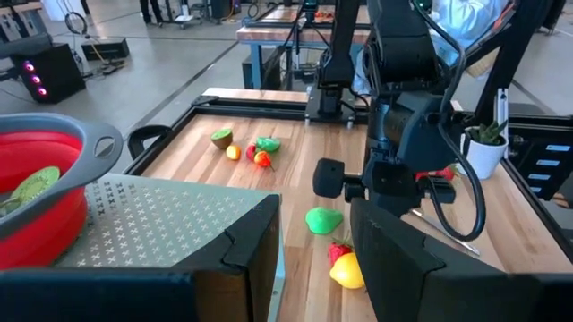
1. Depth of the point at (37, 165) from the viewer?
I'd say 299 mm.
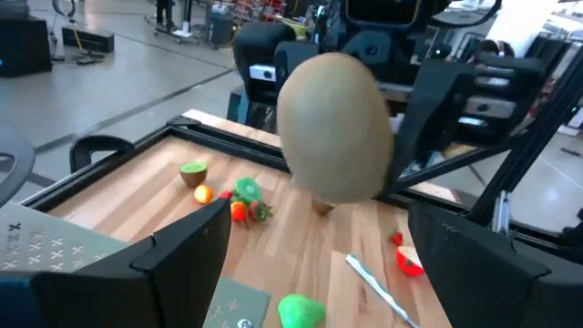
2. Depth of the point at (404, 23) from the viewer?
I'd say 180 mm.
